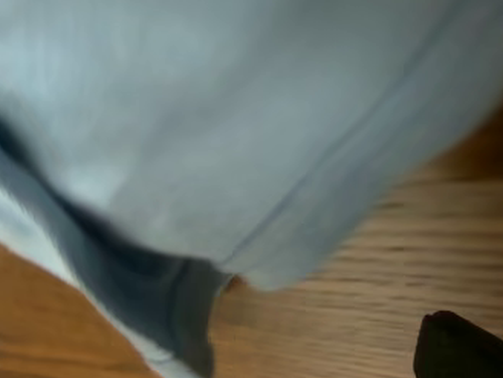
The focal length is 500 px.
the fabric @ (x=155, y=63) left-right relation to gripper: Left.
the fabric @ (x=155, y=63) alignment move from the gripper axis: Left 0.5 inches / up 1.6 inches.
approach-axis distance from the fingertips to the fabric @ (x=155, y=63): 2.1 inches.
